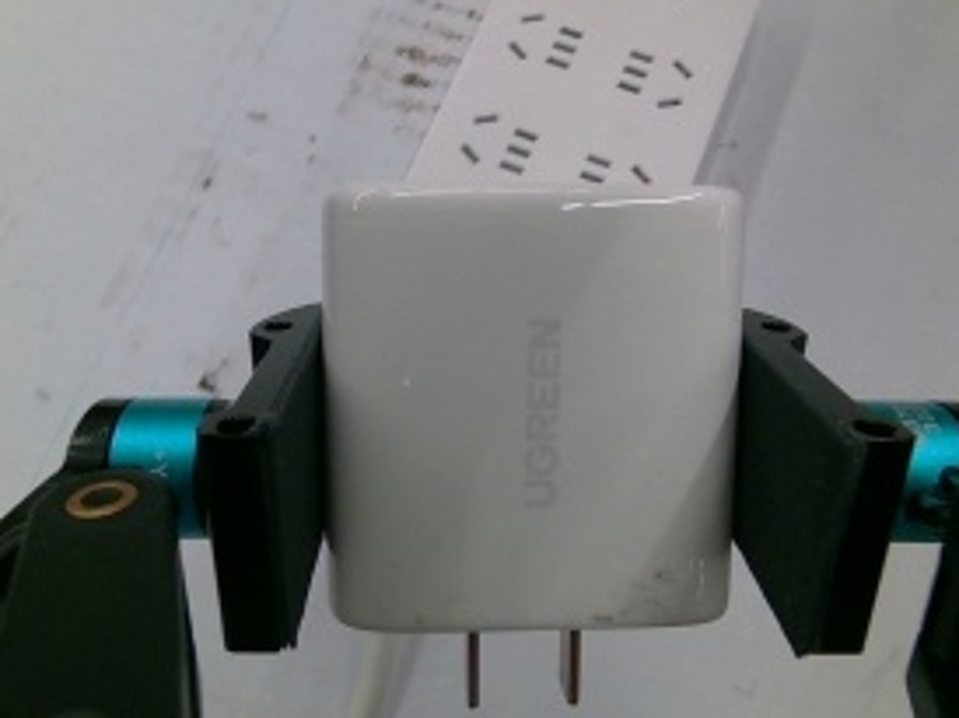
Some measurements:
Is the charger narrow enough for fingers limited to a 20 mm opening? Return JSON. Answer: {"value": false}
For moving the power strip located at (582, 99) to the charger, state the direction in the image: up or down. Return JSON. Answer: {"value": "down"}
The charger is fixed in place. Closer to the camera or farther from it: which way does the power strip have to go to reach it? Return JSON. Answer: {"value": "closer"}
